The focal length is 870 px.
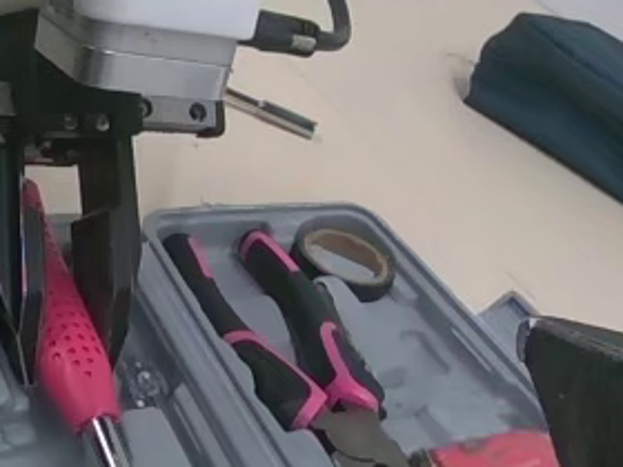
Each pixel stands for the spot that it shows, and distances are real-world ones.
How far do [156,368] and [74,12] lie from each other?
13.3cm

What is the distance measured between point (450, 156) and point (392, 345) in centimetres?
22.2

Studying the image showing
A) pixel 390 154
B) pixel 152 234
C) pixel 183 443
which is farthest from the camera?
pixel 390 154

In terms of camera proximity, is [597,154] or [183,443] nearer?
[183,443]

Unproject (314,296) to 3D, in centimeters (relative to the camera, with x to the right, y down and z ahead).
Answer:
(0.1, 2.4, 34.1)

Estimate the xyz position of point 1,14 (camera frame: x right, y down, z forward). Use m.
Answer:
(-0.086, -0.062, 0.235)

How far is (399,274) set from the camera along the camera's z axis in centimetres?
38.8

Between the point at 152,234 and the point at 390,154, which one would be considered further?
the point at 390,154

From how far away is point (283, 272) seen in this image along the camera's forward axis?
0.349 m

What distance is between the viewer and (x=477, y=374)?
0.344 metres

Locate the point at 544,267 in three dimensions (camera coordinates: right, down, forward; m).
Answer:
(0.116, 0.017, 0.467)

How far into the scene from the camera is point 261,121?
49.5cm

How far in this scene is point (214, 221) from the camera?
1.184ft

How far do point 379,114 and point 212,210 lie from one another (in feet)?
0.724

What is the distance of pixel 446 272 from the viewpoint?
1.404 feet

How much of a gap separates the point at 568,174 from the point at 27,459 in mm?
429

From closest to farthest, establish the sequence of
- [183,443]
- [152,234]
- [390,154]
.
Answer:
[183,443] → [152,234] → [390,154]

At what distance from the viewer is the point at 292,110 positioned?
1.705ft

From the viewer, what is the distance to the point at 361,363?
1.049ft

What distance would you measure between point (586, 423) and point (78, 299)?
20.4cm

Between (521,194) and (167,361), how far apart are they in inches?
11.97

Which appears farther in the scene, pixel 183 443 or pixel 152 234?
pixel 152 234

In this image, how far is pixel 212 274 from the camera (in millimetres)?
335
